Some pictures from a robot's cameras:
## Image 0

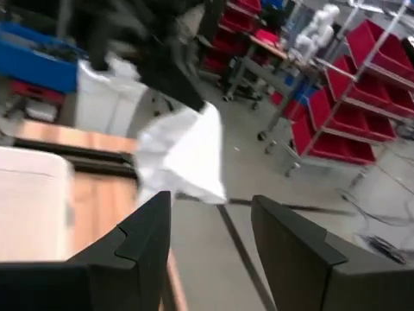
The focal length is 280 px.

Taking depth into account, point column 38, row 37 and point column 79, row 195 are 6 feet apart.
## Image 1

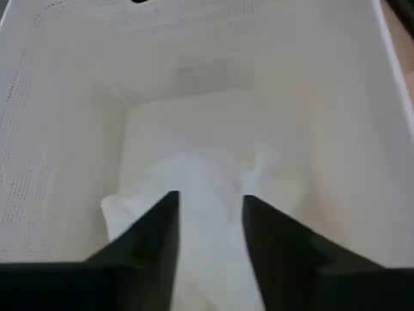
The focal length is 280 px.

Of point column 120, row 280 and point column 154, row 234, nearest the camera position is point column 120, row 280.
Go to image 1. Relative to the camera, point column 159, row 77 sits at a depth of 1 foot.
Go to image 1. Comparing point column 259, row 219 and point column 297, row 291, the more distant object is point column 259, row 219.
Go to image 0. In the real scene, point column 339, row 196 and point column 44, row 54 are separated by 10 feet, point to point.
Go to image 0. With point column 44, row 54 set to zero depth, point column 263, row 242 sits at -6 feet.
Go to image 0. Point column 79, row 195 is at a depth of 2 feet.
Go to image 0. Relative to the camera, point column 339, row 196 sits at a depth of 11 feet.
